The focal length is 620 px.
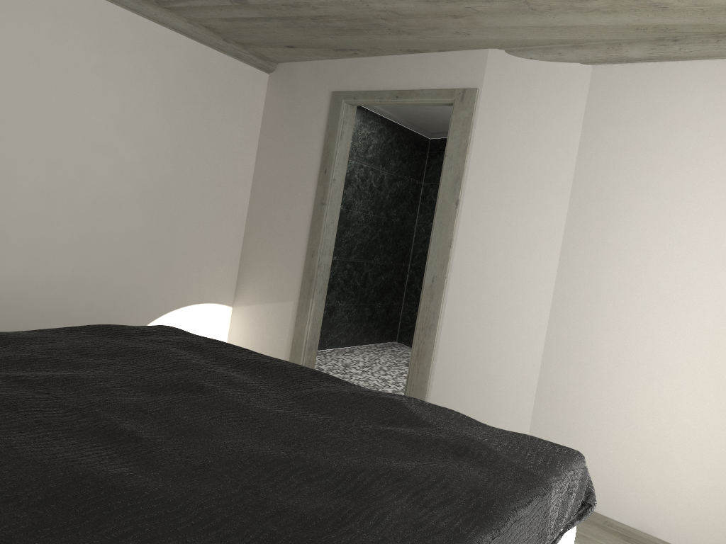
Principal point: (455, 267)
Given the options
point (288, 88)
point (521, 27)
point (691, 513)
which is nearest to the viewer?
point (691, 513)

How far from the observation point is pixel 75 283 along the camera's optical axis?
441 centimetres

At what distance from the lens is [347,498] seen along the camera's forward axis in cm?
148

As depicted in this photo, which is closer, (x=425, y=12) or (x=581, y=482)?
(x=581, y=482)

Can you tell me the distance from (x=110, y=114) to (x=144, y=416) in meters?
3.44

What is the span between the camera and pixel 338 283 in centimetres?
711

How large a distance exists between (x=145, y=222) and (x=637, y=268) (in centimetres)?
369

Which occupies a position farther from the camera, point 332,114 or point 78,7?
point 332,114

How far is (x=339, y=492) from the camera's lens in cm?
151

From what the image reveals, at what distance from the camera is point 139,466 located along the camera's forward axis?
4.75ft

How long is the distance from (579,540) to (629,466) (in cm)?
55

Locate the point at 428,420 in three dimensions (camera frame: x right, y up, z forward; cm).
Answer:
(-10, -56, 225)

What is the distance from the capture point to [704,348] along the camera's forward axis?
338 cm

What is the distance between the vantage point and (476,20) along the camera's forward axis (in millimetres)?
3742

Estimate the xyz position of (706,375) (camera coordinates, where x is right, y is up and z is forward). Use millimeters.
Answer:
(1361, -589, 3366)

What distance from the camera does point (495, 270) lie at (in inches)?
163

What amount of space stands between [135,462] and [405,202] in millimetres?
6767

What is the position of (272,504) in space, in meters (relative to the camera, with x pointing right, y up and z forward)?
(-0.41, -0.53, 1.38)

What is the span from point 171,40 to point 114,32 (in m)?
0.47

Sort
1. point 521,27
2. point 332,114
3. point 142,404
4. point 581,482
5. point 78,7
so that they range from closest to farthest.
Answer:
point 142,404 → point 581,482 → point 521,27 → point 78,7 → point 332,114

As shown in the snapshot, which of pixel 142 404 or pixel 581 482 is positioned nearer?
pixel 142 404

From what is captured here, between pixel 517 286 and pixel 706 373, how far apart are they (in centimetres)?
126

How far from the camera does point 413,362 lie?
440cm
